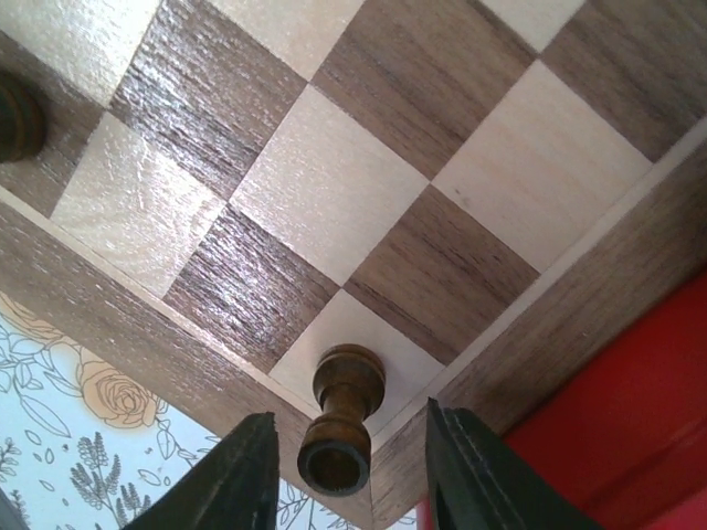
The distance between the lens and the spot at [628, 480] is 8 centimeters.
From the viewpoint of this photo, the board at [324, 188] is 10 centimeters away.
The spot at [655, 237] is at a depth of 9 centimeters.
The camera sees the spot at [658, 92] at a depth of 9 centimeters.
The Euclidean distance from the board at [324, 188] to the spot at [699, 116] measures 7 centimeters.
